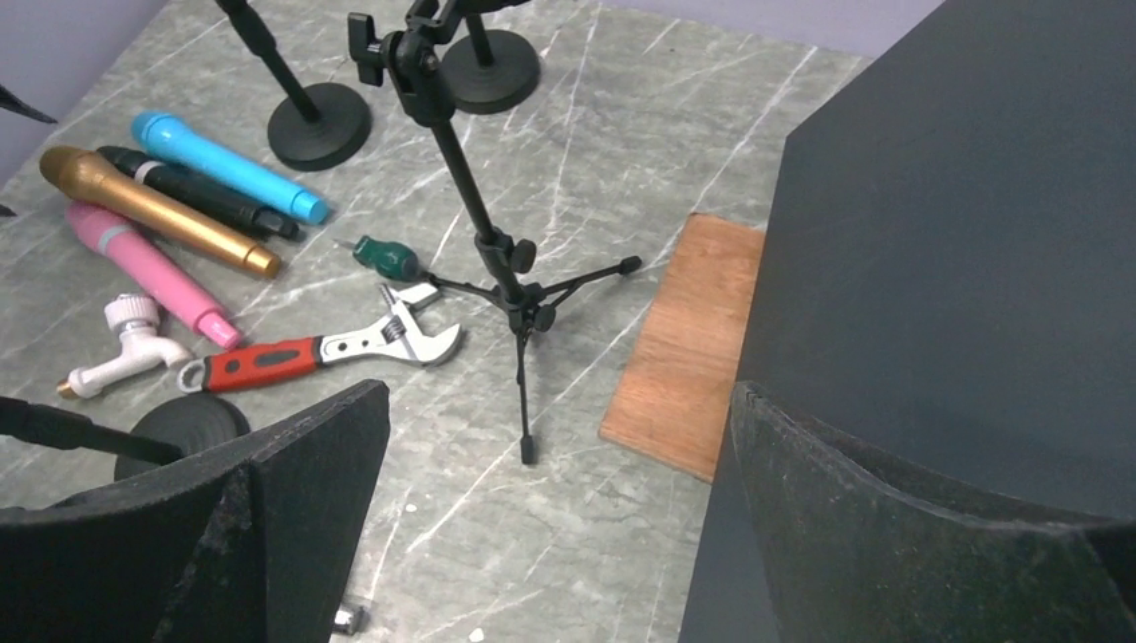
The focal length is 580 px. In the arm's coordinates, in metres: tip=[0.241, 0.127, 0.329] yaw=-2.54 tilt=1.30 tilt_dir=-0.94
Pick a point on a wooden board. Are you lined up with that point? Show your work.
Wooden board: pixel (665, 418)
Spot straight below the gripper: (615, 518)
Gap right in the picture ≈ 0.040 m
Gap up in the picture ≈ 0.073 m
Picture right, in the arm's axes = (cos(yaw), sin(yaw)) = (cos(-2.54), sin(-2.54)) = (-0.824, -0.566)
Picture up, in the arm's axes = (-sin(yaw), cos(yaw)) = (0.566, -0.824)
Move = gap right × picture right + gap up × picture up = 0.040 × (-0.824, -0.566) + 0.073 × (0.566, -0.824) = (0.008, -0.083) m
Goal = tip + move = (0.241, 0.127) + (0.008, -0.083) = (0.249, 0.044) m
Length of the move = √(0.008² + (-0.083)²) = 0.083 m
Lined up (within 0.02 m)? 0.083 ≥ 0.02, so no
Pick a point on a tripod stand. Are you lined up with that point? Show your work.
Tripod stand: pixel (403, 54)
Spot straight below the gripper: (615, 518)
Gap right in the picture ≈ -0.066 m
Gap up in the picture ≈ 0.145 m
Picture right, in the arm's axes = (cos(yaw), sin(yaw)) = (cos(-2.54), sin(-2.54)) = (-0.824, -0.566)
Picture up, in the arm's axes = (-sin(yaw), cos(yaw)) = (0.566, -0.824)
Move = gap right × picture right + gap up × picture up = -0.066 × (-0.824, -0.566) + 0.145 × (0.566, -0.824) = (0.136, -0.082) m
Goal = tip + move = (0.241, 0.127) + (0.136, -0.082) = (0.377, 0.045) m
Length of the move = √(0.136² + (-0.082)²) = 0.159 m
Lined up (within 0.02 m)? 0.159 ≥ 0.02, so no
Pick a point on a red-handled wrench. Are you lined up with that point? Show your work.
Red-handled wrench: pixel (261, 365)
Spot straight below the gripper: (615, 518)
Gap right in the picture ≈ -0.301 m
Gap up in the picture ≈ 0.124 m
Picture right, in the arm's axes = (cos(yaw), sin(yaw)) = (cos(-2.54), sin(-2.54)) = (-0.824, -0.566)
Picture up, in the arm's axes = (-sin(yaw), cos(yaw)) = (0.566, -0.824)
Move = gap right × picture right + gap up × picture up = -0.301 × (-0.824, -0.566) + 0.124 × (0.566, -0.824) = (0.318, 0.068) m
Goal = tip + move = (0.241, 0.127) + (0.318, 0.068) = (0.559, 0.195) m
Length of the move = √(0.318² + 0.068²) = 0.325 m
Lined up (within 0.02 m)? 0.325 ≥ 0.02, so no
